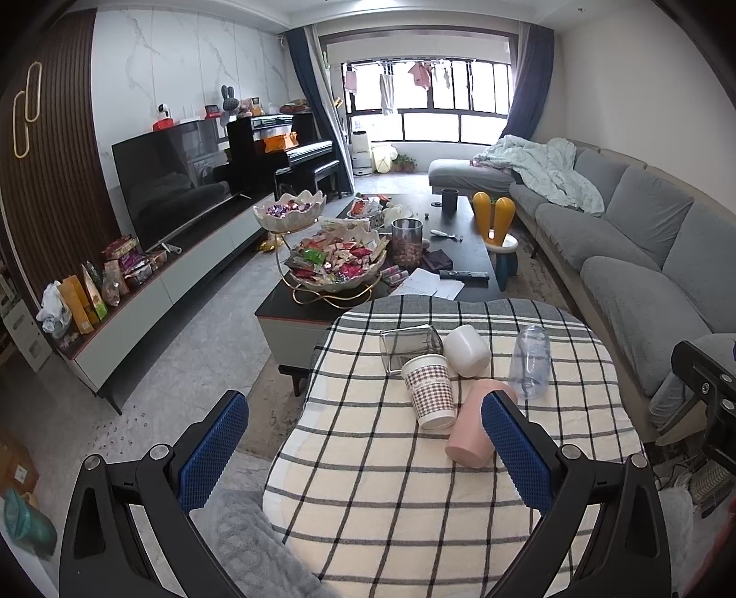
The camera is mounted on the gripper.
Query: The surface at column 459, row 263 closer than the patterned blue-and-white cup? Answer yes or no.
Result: not visible
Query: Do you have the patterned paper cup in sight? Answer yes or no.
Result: yes
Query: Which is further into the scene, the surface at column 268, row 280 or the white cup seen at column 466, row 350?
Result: surface at column 268, row 280
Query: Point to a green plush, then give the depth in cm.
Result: no green plush in view
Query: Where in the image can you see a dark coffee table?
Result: column 459, row 244
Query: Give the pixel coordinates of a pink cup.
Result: column 473, row 428
